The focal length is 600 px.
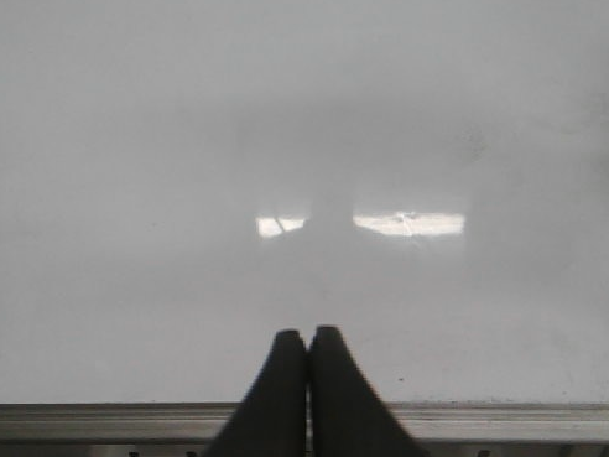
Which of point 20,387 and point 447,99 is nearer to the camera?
point 447,99

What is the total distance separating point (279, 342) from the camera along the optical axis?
0.109 meters

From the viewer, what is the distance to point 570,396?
303 millimetres

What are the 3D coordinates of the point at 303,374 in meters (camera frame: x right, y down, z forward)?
(0.000, 0.023, 0.095)

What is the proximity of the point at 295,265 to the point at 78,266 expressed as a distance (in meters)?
0.110

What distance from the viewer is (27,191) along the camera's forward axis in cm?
30.7

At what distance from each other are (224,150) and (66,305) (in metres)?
0.113

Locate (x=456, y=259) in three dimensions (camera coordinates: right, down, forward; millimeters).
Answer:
(75, 15, 301)

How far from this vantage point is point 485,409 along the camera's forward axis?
30.5 cm

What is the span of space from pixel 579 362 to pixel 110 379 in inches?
9.23

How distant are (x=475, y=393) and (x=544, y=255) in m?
0.076

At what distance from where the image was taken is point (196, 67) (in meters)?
0.299

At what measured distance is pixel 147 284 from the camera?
1.013 ft

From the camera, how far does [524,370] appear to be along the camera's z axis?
30.3cm

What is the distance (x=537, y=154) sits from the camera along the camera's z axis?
294 mm

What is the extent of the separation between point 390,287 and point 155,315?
120 millimetres

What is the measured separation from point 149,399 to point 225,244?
0.290 ft

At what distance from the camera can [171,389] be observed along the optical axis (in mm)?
313

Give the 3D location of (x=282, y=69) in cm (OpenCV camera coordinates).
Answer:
(-1.1, -7.8, 29.7)
